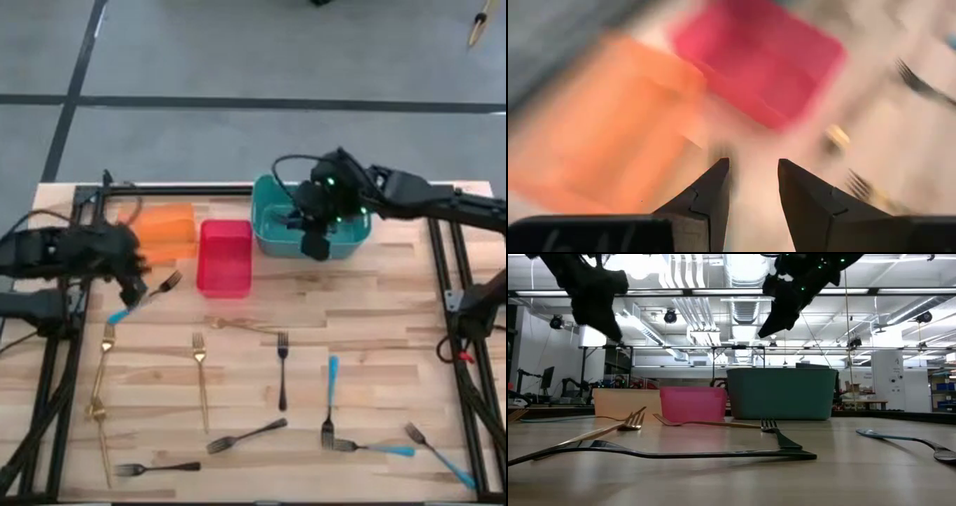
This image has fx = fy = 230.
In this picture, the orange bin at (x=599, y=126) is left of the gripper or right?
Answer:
left
